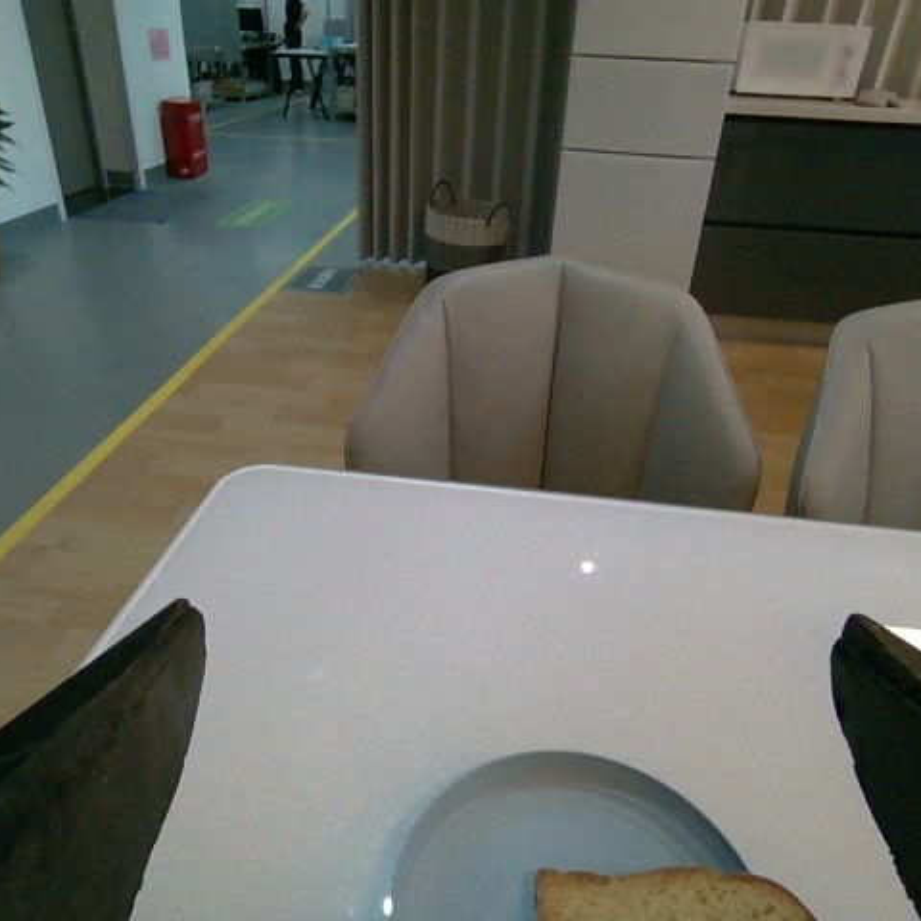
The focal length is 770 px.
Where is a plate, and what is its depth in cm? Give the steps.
Pixel: (566, 810)
Endpoints: (395, 868), (683, 799)
Size in pixels = sqrt((683 - 395)^2 + (868 - 799)^2) = 296 px
Real size: about 17.6 cm
Distance from the camera = focal length * real size / size in pixels = 770 * 17.6 / 296 = 45.8 cm
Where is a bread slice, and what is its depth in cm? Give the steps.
Pixel: (672, 893)
Endpoints: (536, 894), (791, 894)
Size in pixels = 791 - 536 = 255 px
Real size: about 13.0 cm
Distance from the camera = focal length * real size / size in pixels = 770 * 13.0 / 255 = 39.3 cm
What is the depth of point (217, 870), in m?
0.444
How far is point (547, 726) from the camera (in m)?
0.539
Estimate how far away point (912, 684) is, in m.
0.084
